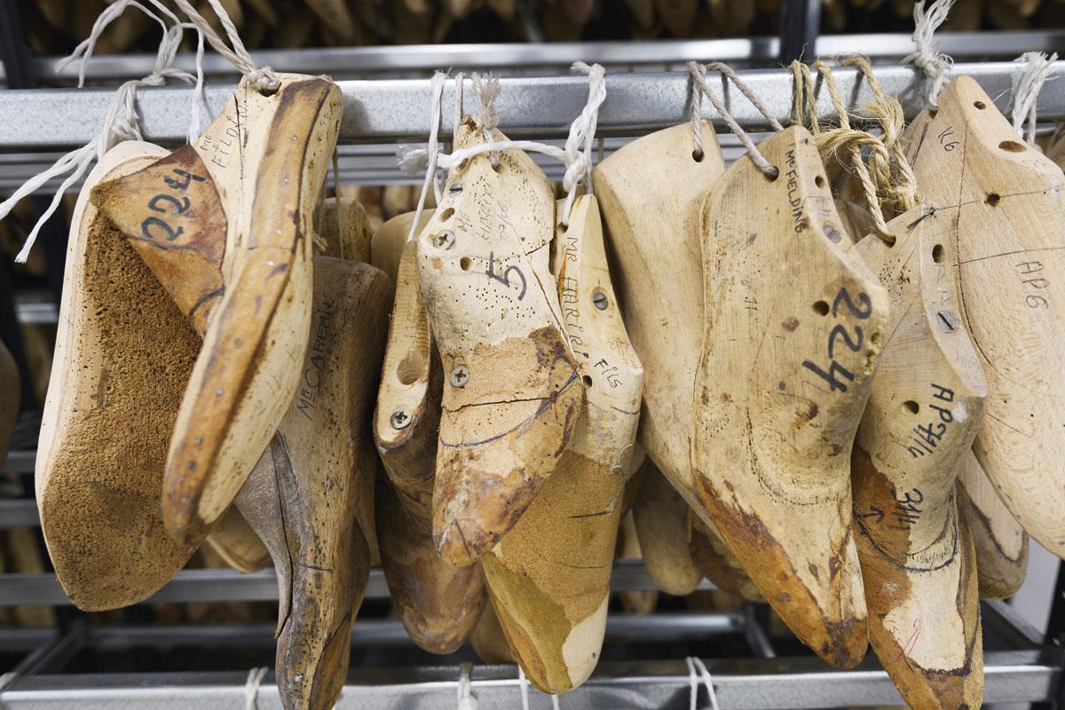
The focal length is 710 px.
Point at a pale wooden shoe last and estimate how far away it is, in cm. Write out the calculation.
Position in the image: (786, 390)
Edge pixels: (773, 135), (824, 659)
Size in the image = sqrt((824 - 773)^2 + (659 - 135)^2) = 526 px
Real size ≈ 27.0 cm
Depth = focal length * real size / size in the image = 710 * 27.0 / 526 = 36.4 cm
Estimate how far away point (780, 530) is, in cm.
36.0
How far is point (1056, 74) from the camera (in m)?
0.452
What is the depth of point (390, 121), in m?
0.428
